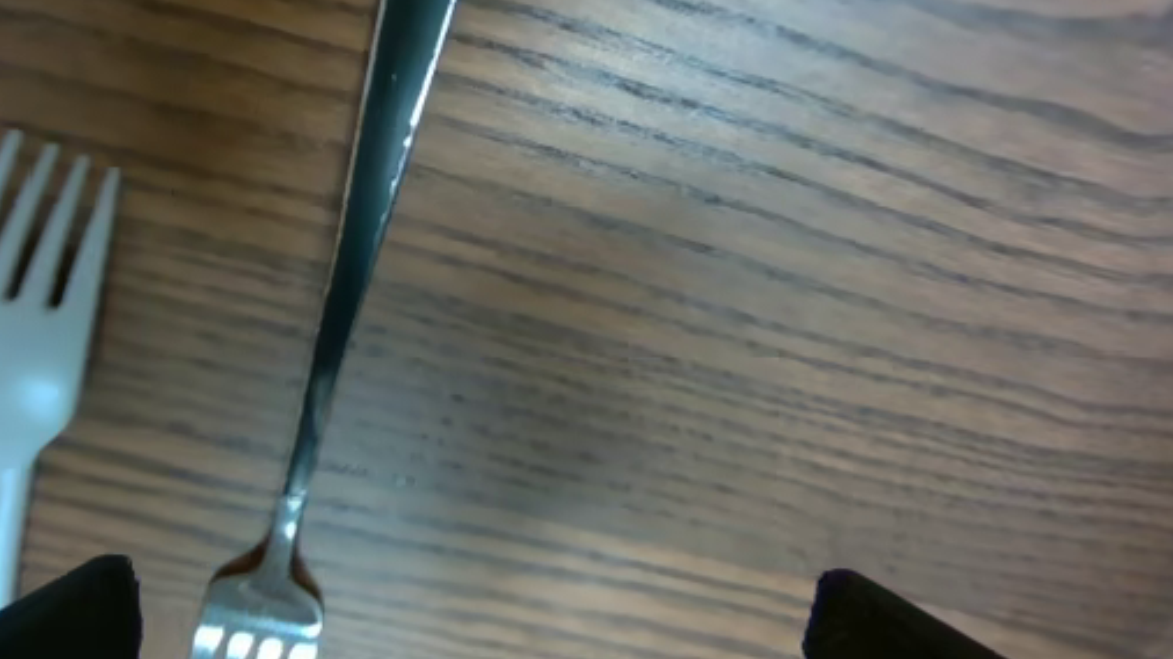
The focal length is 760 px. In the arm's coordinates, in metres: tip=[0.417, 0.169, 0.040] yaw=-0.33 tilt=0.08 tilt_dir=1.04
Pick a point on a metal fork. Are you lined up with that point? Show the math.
Metal fork: pixel (341, 326)
Where the gripper would land: (468, 414)
Offset right in the image ≈ -0.023 m
Offset up in the image ≈ 0.018 m
Image right, in the arm's axes = (cos(yaw), sin(yaw)) = (cos(-0.33), sin(-0.33)) = (0.946, -0.324)
Image up, in the arm's axes = (-sin(yaw), cos(yaw)) = (0.324, 0.946)
Move = offset right × image right + offset up × image up = -0.023 × (0.946, -0.324) + 0.018 × (0.324, 0.946) = (-0.016, 0.024) m
Target = tip + move = (0.417, 0.169) + (-0.016, 0.024) = (0.401, 0.193) m
Distance to move = √((-0.016)² + 0.024²) = 0.029 m
Lined up (within 0.02 m)? 0.029 ≥ 0.02, so no
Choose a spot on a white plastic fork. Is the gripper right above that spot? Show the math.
White plastic fork: pixel (8, 381)
Where the gripper would land: (468, 414)
Offset right in the image ≈ -0.077 m
Offset up in the image ≈ 0.012 m
Image right, in the arm's axes = (cos(yaw), sin(yaw)) = (cos(-0.33), sin(-0.33)) = (0.946, -0.324)
Image up, in the arm's axes = (-sin(yaw), cos(yaw)) = (0.324, 0.946)
Move = offset right × image right + offset up × image up = -0.077 × (0.946, -0.324) + 0.012 × (0.324, 0.946) = (-0.069, 0.036) m
Target = tip + move = (0.417, 0.169) + (-0.069, 0.036) = (0.348, 0.205) m
Distance to move = √((-0.069)² + 0.036²) = 0.078 m
Lined up (within 0.02 m)? 0.078 ≥ 0.02, so no
